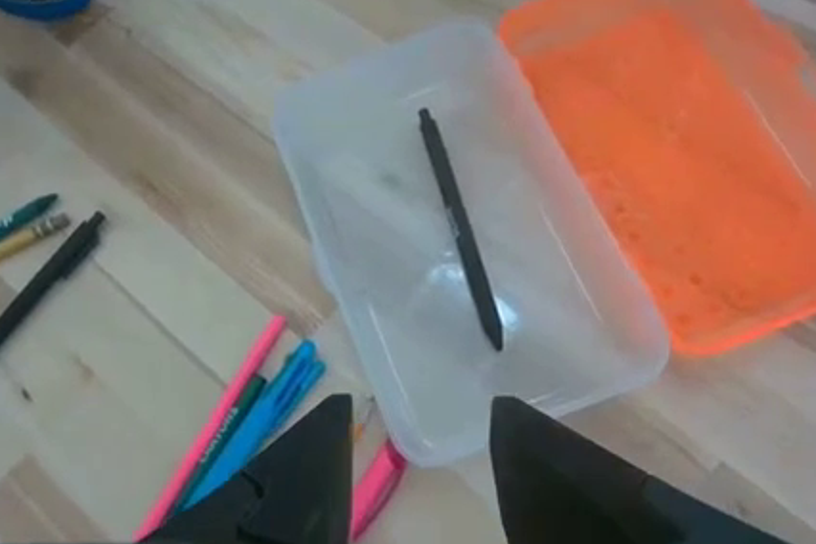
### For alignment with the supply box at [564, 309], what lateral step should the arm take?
Something like 3.6 in to the right.

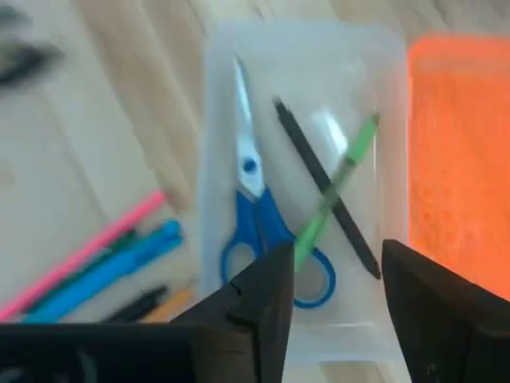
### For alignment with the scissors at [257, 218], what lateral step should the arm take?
Something like 1.7 in to the left.

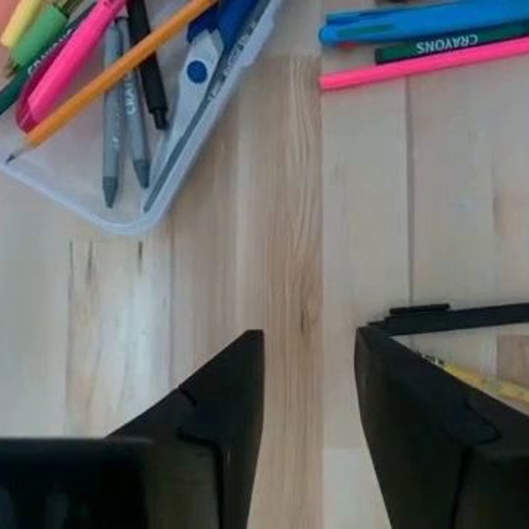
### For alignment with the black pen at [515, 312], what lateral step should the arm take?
Something like 4.3 in to the right.

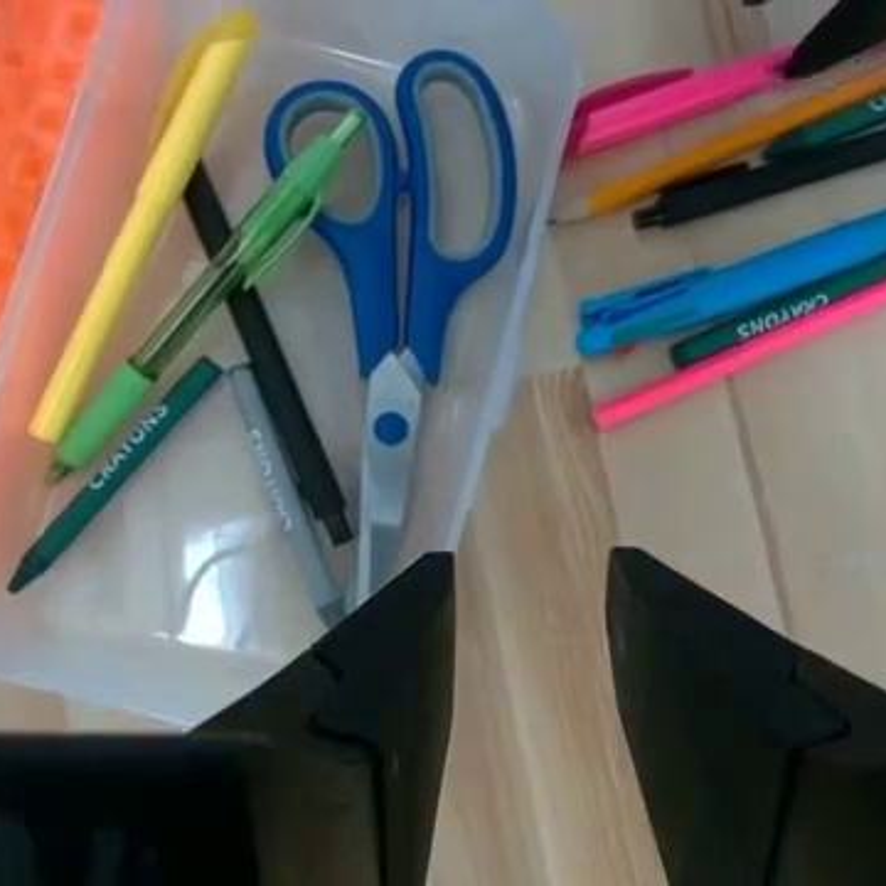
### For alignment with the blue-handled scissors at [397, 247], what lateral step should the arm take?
Something like 1.2 in to the left.

